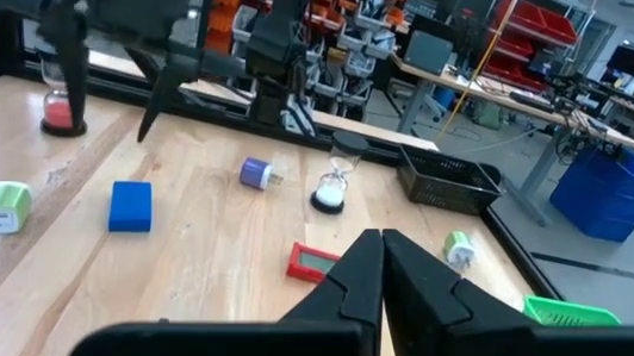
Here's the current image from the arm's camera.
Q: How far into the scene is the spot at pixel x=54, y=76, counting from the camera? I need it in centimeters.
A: About 44.2 cm
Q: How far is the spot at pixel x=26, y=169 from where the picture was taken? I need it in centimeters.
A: About 40.5 cm
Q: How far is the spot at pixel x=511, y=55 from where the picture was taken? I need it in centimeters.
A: About 437.5 cm
